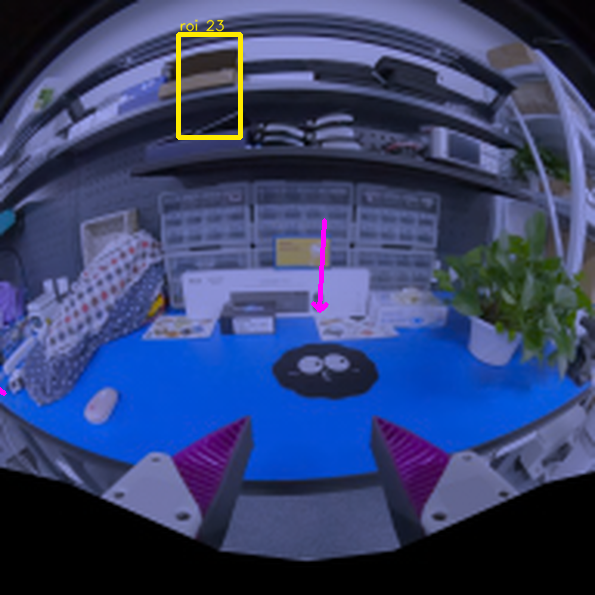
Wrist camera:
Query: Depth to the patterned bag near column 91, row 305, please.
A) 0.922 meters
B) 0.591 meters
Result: B
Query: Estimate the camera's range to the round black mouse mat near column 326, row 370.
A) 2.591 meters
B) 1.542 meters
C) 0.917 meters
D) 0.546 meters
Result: D
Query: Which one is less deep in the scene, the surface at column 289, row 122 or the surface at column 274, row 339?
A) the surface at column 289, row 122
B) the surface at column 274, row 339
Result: B
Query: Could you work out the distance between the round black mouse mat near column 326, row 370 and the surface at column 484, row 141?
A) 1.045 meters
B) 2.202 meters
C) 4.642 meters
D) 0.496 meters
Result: A
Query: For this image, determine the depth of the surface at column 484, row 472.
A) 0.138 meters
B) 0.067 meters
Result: B
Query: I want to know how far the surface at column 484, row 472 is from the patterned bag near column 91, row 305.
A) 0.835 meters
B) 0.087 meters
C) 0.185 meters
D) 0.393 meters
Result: A
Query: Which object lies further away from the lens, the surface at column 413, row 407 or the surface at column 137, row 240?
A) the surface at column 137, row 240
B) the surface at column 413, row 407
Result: A
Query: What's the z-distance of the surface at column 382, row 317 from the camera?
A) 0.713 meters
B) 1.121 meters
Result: A
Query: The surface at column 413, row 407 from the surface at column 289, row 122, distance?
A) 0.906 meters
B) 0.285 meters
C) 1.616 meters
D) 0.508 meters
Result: A
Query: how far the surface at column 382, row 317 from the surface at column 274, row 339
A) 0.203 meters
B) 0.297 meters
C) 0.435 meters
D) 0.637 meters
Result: B
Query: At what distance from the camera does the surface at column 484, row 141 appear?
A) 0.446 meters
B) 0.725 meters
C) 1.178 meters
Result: B
